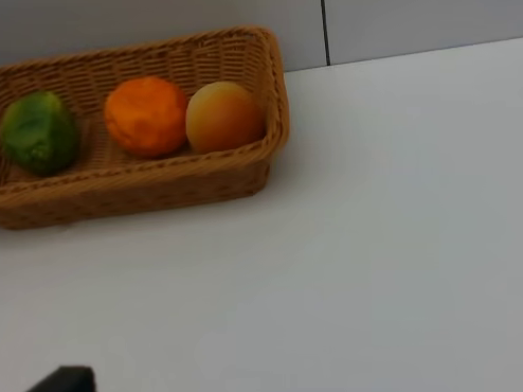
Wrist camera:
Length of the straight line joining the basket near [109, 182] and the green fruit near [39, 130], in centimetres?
~10.6 cm
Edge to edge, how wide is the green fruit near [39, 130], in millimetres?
My estimate is 62 mm.
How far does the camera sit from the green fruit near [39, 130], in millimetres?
Roughly 545 mm from the viewpoint.
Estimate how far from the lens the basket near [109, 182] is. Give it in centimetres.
About 48.9 cm from the camera.
